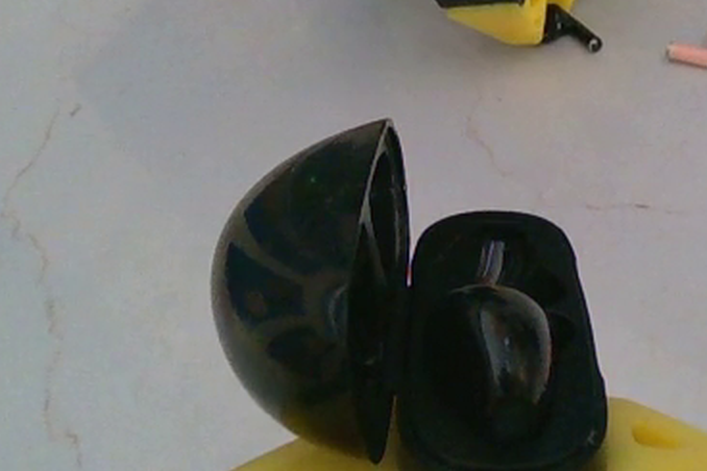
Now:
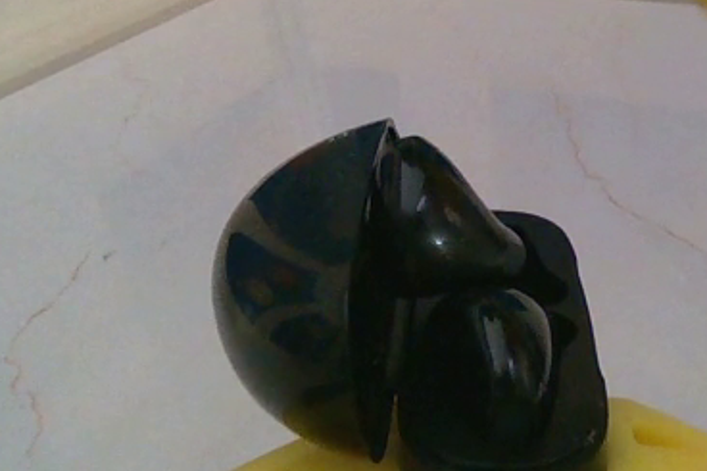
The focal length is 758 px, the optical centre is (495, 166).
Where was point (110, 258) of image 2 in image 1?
[78, 113]
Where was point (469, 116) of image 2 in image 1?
out of view
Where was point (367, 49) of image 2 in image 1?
out of view
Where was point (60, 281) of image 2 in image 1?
[37, 141]
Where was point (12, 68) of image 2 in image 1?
out of view
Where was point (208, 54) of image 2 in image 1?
out of view
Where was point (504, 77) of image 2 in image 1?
out of view
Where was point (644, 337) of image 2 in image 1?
[575, 76]
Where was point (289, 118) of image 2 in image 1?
out of view
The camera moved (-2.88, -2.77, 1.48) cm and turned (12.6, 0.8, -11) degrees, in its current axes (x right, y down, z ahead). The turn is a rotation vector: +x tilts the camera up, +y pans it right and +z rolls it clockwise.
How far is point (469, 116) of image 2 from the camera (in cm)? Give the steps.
Same point in image 1: out of view, so can't triangulate
Estimated depth ≈ 45.0 cm
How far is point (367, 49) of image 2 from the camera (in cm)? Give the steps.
Same point in image 1: out of view, so can't triangulate
Estimated depth ≈ 55.4 cm
